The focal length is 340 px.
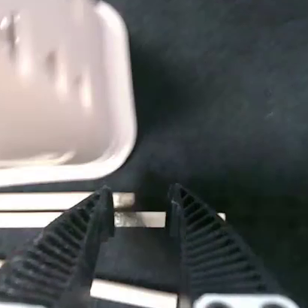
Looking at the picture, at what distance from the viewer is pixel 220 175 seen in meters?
0.129

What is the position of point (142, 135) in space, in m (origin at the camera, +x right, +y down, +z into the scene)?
(-0.005, -0.008, 0.136)

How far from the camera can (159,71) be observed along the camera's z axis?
0.444 feet

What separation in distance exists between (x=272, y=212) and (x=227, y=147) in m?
0.029

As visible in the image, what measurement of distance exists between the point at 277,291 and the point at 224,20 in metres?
0.096

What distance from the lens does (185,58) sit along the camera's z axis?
0.438 feet

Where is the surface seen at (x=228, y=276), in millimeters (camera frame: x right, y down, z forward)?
(19, 32, 89)

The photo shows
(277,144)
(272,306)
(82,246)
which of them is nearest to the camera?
(272,306)

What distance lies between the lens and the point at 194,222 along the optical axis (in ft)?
0.366

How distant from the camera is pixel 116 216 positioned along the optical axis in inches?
5.36

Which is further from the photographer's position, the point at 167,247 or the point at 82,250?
the point at 167,247

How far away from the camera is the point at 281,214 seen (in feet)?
0.409

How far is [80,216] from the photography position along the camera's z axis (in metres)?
0.112

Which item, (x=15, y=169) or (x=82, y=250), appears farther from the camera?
(x=15, y=169)

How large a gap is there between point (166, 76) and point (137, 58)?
0.047 ft

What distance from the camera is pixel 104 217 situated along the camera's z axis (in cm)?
12.0

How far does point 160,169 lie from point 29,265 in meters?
0.061

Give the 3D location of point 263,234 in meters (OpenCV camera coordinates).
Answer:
(0.039, 0.029, 0.126)

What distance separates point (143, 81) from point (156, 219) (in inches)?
2.16

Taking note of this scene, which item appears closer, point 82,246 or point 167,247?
point 82,246

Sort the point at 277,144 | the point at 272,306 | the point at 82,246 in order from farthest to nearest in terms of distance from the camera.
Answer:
the point at 277,144, the point at 82,246, the point at 272,306

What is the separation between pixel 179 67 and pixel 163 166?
0.039 meters

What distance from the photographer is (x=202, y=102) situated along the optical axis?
132 mm
